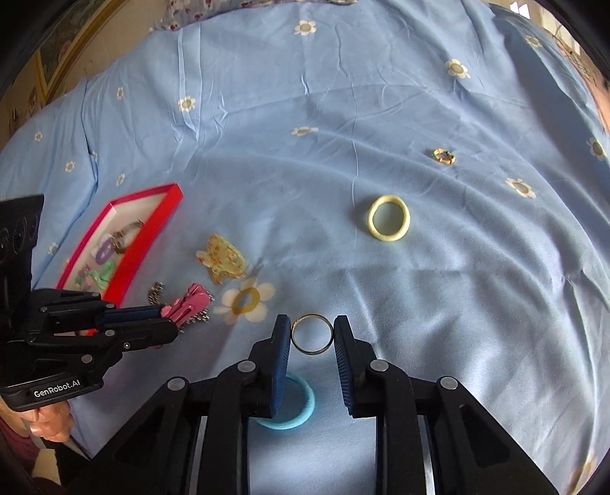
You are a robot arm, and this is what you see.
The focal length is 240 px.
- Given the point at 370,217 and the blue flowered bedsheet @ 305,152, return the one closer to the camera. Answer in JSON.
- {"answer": "point at 370,217"}
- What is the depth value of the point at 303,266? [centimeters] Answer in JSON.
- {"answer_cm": 18.5}
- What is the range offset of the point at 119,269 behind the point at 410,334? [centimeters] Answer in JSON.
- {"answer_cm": 7.5}
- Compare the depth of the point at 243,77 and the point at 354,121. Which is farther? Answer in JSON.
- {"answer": "point at 243,77"}
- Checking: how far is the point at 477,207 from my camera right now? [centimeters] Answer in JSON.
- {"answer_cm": 16.7}
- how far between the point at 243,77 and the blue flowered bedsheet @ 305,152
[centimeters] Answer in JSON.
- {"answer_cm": 31.4}
